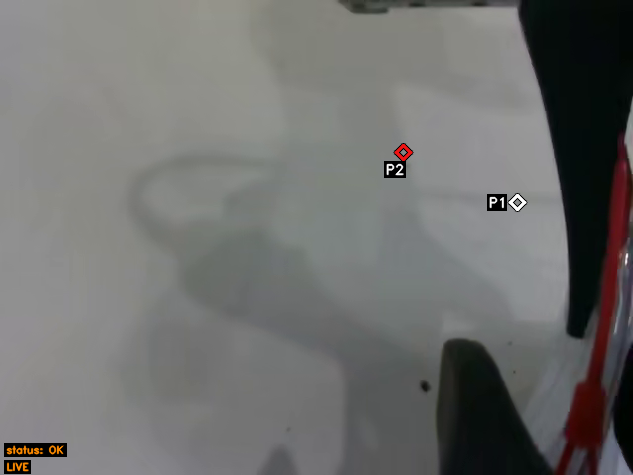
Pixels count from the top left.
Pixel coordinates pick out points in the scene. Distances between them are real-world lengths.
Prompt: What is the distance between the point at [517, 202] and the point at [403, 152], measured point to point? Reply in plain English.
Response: Taking depth into account, the point at [517, 202] and the point at [403, 152] are 63 millimetres apart.

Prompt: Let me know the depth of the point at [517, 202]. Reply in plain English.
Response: The depth of the point at [517, 202] is 307 millimetres.

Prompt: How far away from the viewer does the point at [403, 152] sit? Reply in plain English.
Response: The distance between the lens and the point at [403, 152] is 304 millimetres.

